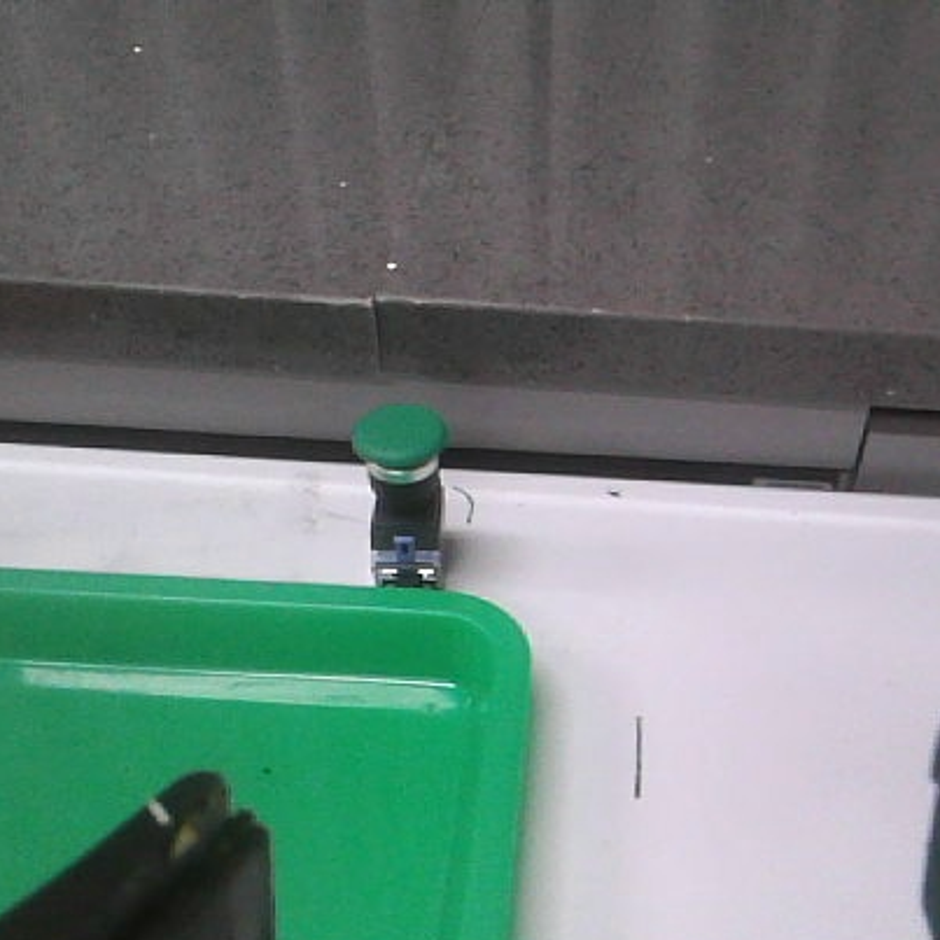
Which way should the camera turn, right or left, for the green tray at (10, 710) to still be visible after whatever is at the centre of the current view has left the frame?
left

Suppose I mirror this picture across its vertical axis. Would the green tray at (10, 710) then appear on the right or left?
right

